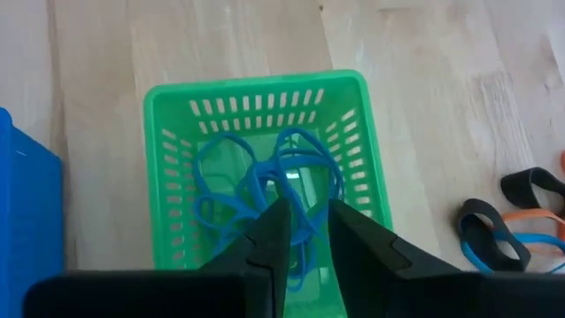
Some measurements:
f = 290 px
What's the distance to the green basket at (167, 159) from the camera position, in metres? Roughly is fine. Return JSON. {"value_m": 0.15}
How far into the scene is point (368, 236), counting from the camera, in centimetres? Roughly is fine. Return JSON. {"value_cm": 7}
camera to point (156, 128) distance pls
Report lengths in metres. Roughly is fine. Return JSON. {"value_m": 0.14}
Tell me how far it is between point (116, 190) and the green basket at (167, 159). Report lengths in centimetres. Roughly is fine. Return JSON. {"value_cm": 6}
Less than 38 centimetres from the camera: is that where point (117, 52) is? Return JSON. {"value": true}
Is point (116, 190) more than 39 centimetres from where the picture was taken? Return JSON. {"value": false}
